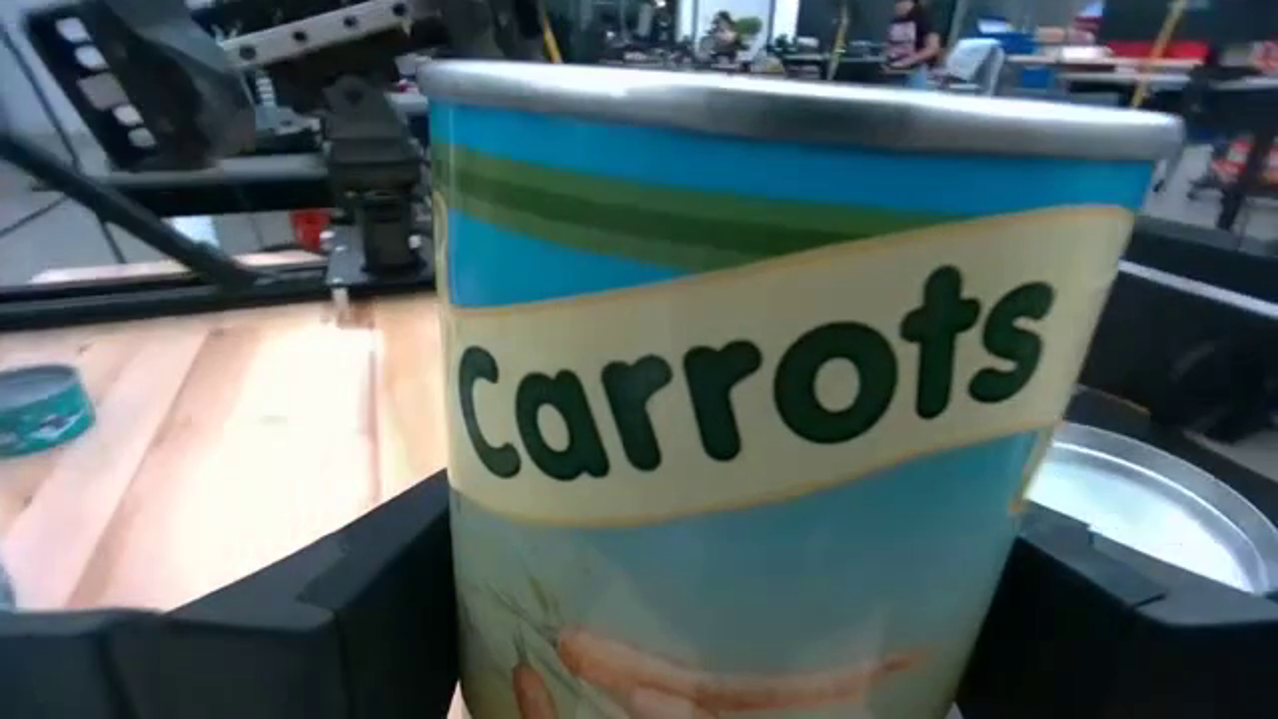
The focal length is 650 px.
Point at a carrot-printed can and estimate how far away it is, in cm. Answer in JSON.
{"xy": [779, 268], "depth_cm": 5.0}
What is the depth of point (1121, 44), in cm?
246.9
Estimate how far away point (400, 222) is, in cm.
64.1
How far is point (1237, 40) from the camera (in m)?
2.11
